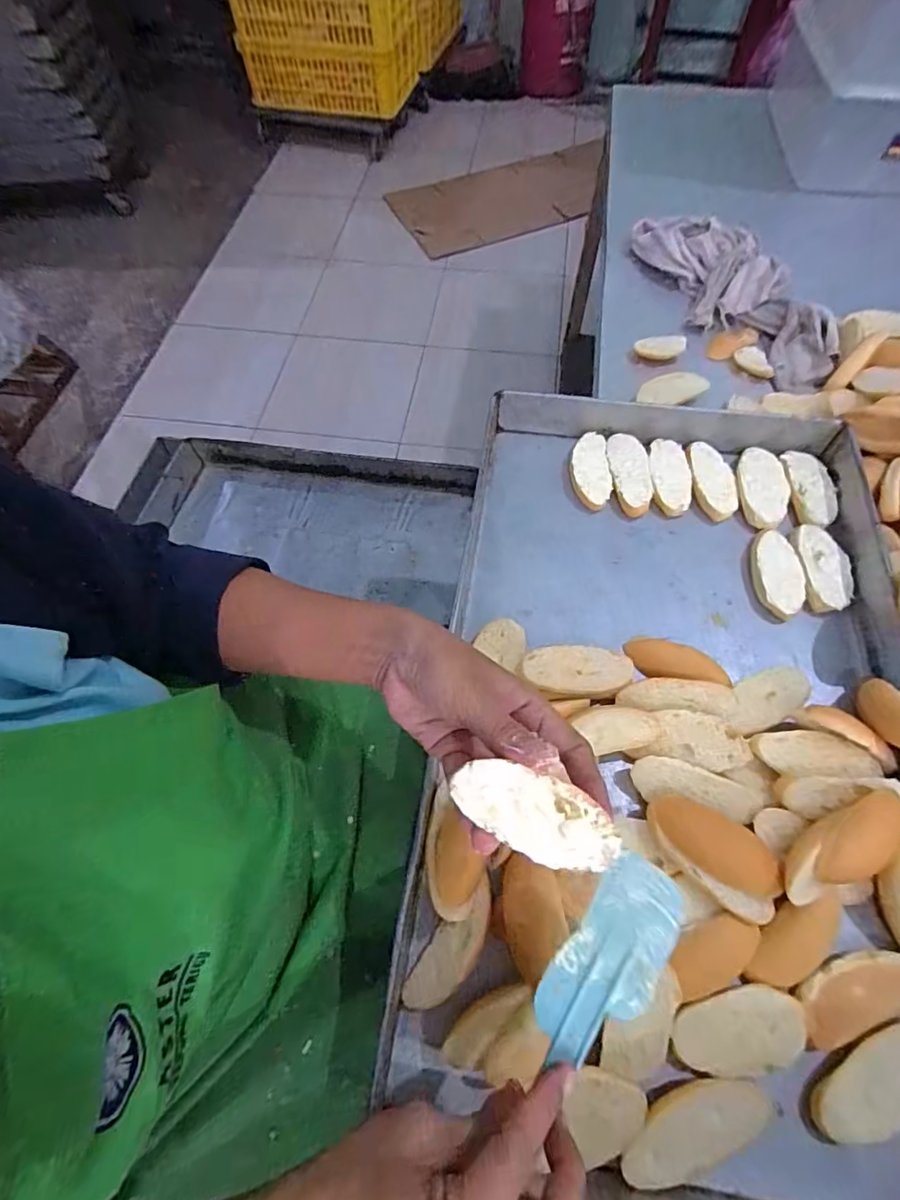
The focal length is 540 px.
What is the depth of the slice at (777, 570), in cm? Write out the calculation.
Edge pixels: (767, 530), (787, 621)
Actual size ≈ 8.6 cm
Size in the image = √((787 - 767)² + (621 - 530)²) = 93 px
Depth = focal length × actual size / size in the image = 540 × 8.6 / 93 = 49.9 cm
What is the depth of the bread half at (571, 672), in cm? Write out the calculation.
Edge pixels: (520, 670), (636, 673)
Actual size ≈ 9.7 cm
Size in the image = √((636 - 520)² + (673 - 670)²) = 116 px
Depth = focal length × actual size / size in the image = 540 × 9.7 / 116 = 45.2 cm
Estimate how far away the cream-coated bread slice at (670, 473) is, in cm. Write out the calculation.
Edge pixels: (666, 439), (676, 517)
Actual size ≈ 8.3 cm
Size in the image = √((676 - 666)² + (517 - 439)²) = 79 px
Depth = focal length × actual size / size in the image = 540 × 8.3 / 79 = 56.7 cm
